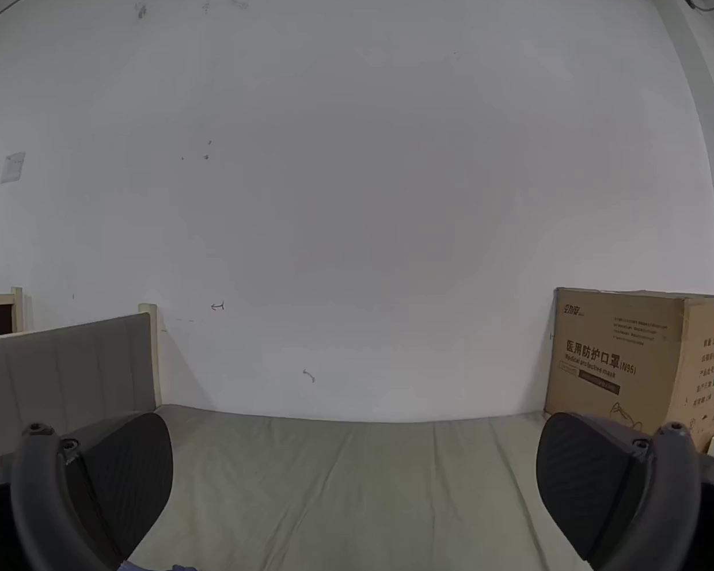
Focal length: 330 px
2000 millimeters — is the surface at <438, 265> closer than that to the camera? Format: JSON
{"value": true}
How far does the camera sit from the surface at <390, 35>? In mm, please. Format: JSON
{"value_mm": 1052}
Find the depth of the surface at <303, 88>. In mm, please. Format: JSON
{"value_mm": 1061}
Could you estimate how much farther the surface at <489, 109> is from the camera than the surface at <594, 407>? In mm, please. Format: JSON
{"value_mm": 240}
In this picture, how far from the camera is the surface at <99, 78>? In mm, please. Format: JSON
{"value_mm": 1007}
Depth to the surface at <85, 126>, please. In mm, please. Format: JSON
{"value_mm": 1019}
